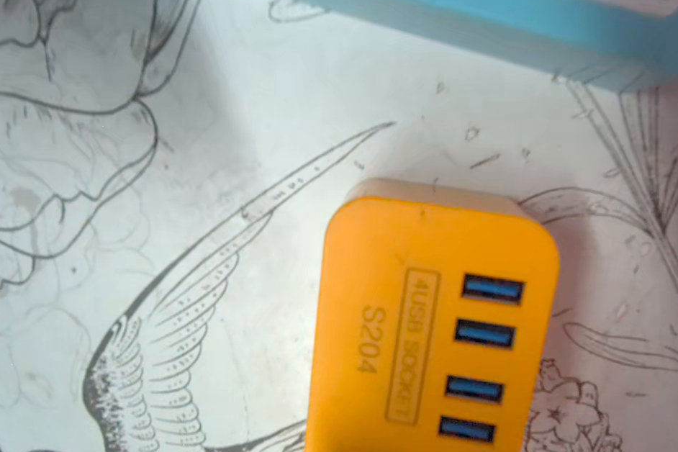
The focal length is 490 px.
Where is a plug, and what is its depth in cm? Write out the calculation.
Pixel: (440, 265)
Opposite edges: (314, 344), (533, 390)
Apparent size = sqrt((533 - 314)^2 + (390 - 344)^2) = 224 px
True size: about 5.0 cm
Depth = focal length * true size / apparent size = 490 * 5.0 / 224 = 10.9 cm
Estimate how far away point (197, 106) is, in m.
0.129
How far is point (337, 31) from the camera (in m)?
0.121
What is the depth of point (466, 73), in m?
0.120
